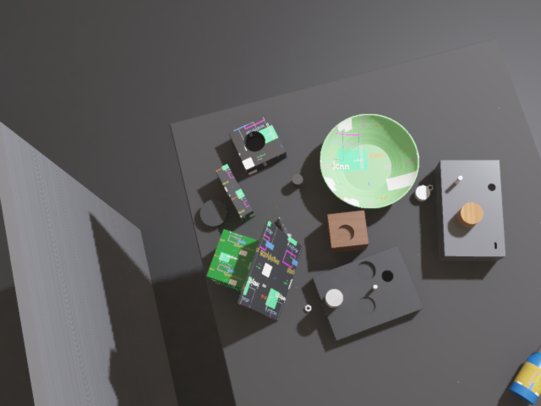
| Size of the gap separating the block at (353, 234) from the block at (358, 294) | 1.6 centimeters |
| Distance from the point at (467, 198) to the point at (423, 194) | 7.8 centimeters |
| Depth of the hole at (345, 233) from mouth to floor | 0.8 centimeters |
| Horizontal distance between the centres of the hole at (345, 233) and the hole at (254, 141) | 23.1 centimeters |
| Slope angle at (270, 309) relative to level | 69 degrees |
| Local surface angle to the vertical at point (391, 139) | 45 degrees |
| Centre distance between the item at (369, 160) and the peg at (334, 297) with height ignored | 24.6 centimeters |
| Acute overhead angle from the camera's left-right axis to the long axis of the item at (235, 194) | 61 degrees |
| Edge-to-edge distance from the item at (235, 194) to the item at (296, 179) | 8.7 centimeters |
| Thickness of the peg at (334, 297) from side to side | 2.8 centimeters |
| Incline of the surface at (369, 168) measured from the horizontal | 0 degrees |
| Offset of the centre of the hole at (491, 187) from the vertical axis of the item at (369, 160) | 21.0 centimeters |
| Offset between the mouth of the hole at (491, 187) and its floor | 1.1 centimeters |
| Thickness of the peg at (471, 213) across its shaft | 3.6 centimeters |
